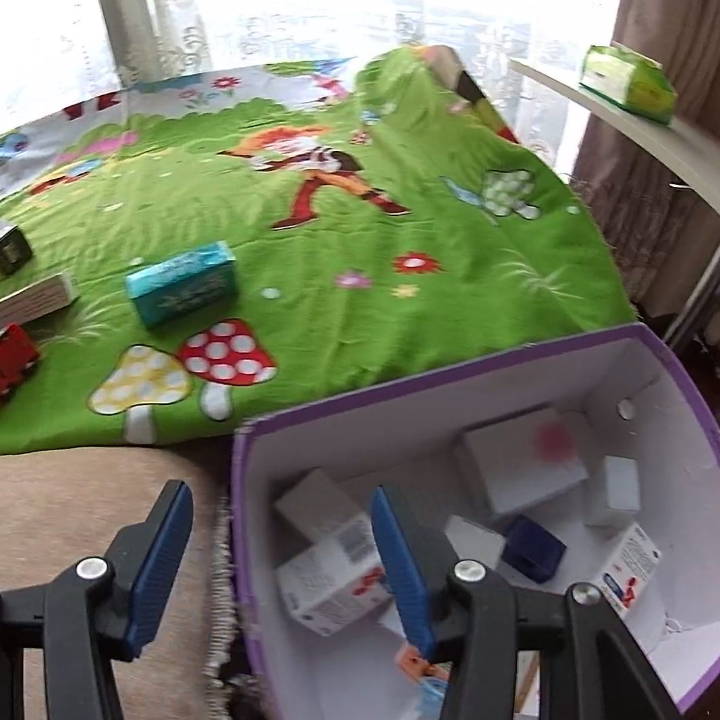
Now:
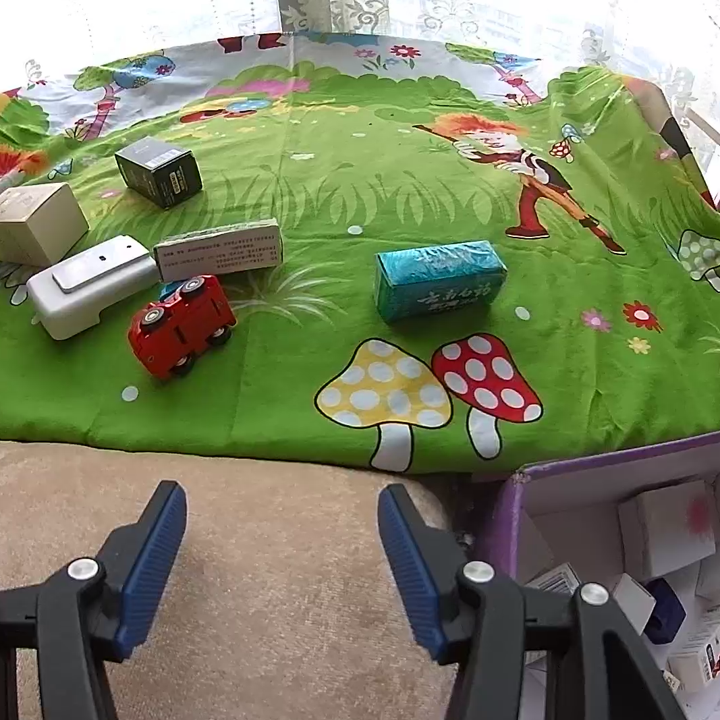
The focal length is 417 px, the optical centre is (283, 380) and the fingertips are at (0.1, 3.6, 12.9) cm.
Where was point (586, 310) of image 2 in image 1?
[341, 273]
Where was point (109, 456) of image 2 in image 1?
out of view
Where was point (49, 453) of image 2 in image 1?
out of view
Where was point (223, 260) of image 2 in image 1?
[28, 310]
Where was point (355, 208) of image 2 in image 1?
[141, 242]
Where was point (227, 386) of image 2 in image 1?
[33, 403]
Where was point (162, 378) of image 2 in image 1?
out of view
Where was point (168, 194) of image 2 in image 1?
[6, 264]
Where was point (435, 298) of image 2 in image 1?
[173, 300]
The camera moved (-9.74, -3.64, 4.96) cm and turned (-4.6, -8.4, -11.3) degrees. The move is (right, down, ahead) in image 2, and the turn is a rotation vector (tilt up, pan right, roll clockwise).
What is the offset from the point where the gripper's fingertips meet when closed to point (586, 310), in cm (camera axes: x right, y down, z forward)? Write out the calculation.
Same point in image 1: (341, 273)
Lens distortion: too large to triangulate
Depth ~ 21.1 cm
Right of the camera ~ 19.4 cm
Down from the camera ~ -4.5 cm
From the fingertips = (right, down, depth) - fingertips = (19.4, -4.5, 21.1) - (0.1, 3.6, 12.9) = (19.3, -8.1, 8.2) cm
Between the fingers? no
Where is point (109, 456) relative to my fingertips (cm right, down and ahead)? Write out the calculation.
Same point in image 1: out of view, so can't triangulate
Depth ~ 17.8 cm
Right of the camera ~ -8.0 cm
Down from the camera ~ 3.5 cm
From the fingertips = (right, down, depth) - fingertips = (-8.0, 3.5, 17.8) - (0.1, 3.6, 12.9) = (-8.1, -0.1, 4.9) cm
Between the fingers? no
